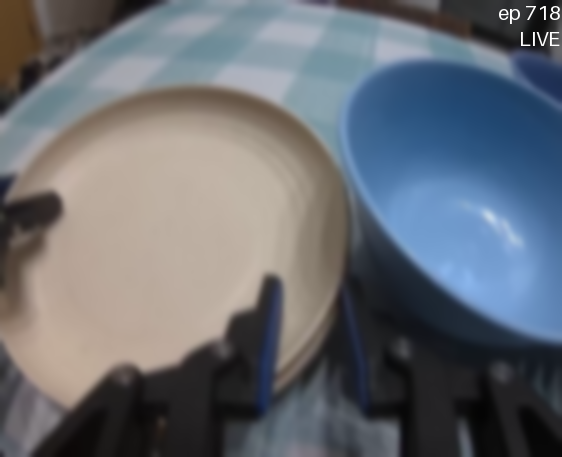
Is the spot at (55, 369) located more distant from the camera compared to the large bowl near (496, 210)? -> No.
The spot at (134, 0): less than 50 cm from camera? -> No.
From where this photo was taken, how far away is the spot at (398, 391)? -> Approximately 6.6 cm.
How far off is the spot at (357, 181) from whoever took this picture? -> Approximately 9.9 cm.
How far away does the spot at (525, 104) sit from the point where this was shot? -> Approximately 15.2 cm.
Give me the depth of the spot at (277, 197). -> Approximately 17.8 cm.
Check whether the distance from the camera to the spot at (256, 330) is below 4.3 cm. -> No.
